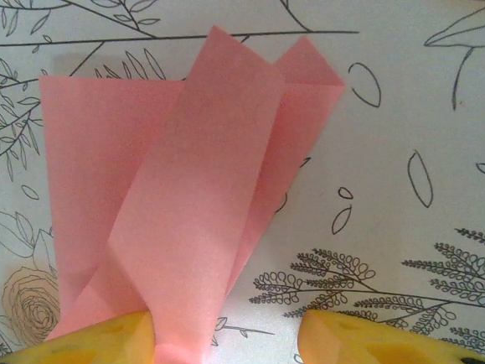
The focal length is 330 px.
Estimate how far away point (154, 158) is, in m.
0.08
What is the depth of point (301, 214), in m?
0.08
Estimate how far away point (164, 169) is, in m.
0.08
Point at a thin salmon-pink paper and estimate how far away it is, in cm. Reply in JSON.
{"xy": [172, 172], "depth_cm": 8.2}
